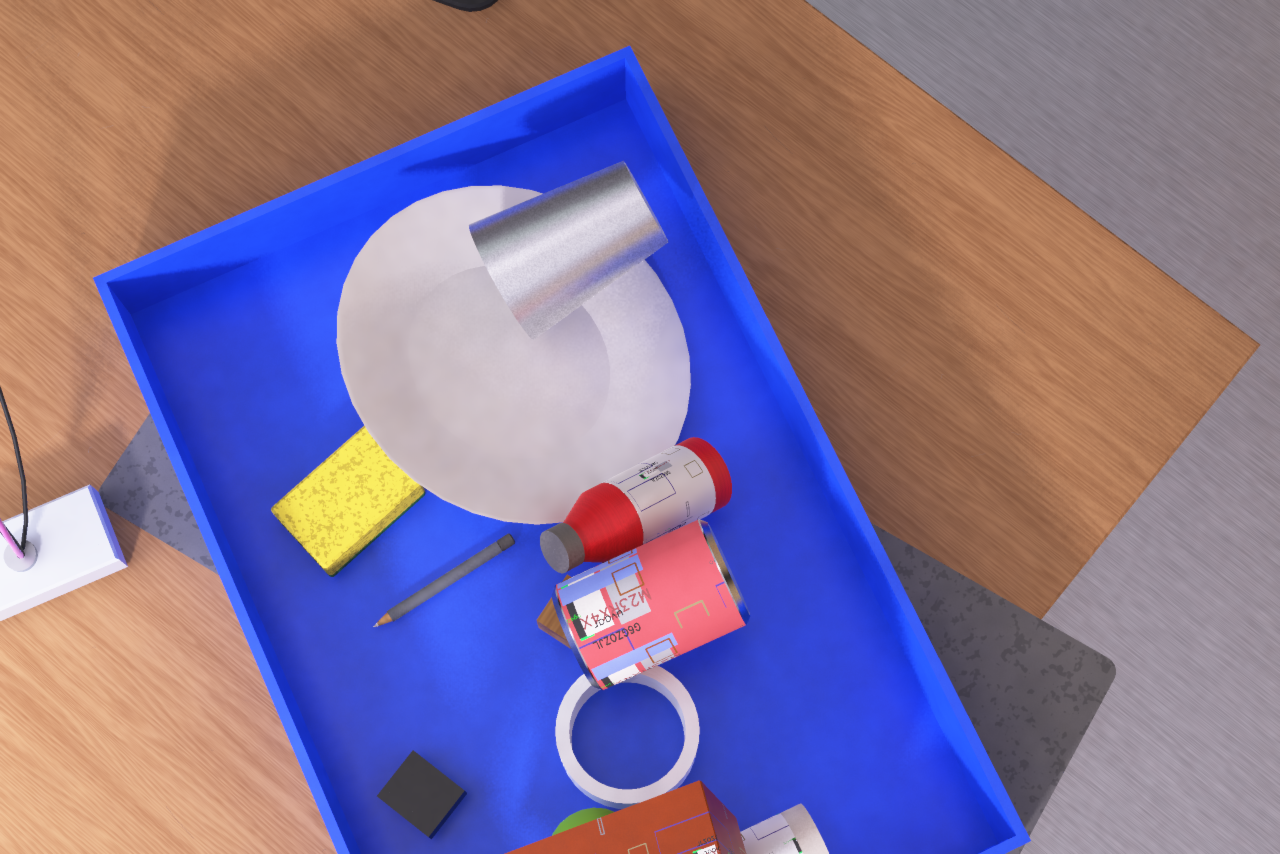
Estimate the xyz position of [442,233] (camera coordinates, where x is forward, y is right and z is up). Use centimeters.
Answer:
(149.8, -13.6, 13.4)

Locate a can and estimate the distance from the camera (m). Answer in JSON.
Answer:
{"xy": [649, 605], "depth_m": 1.354}

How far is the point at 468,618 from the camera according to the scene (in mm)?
1477

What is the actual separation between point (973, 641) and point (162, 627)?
553 mm

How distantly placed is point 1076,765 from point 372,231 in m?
0.98

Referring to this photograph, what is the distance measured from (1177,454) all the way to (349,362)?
1086 millimetres

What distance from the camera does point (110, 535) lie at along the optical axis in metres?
1.47

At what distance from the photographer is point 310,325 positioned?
5.019 feet

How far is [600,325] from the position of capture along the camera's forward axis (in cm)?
152.4

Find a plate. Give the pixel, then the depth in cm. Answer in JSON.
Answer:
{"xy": [497, 382], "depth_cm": 148.0}

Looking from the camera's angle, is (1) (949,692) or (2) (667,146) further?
(2) (667,146)

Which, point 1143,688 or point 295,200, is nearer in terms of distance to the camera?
point 295,200

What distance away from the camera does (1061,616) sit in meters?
2.18

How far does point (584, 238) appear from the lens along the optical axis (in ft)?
4.68

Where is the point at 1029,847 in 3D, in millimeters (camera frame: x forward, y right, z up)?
(2120, 381, -411)

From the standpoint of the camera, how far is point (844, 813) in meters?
1.44

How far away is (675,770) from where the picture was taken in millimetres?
1404

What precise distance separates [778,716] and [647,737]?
8.9 cm

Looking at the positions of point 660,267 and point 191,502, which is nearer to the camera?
point 191,502
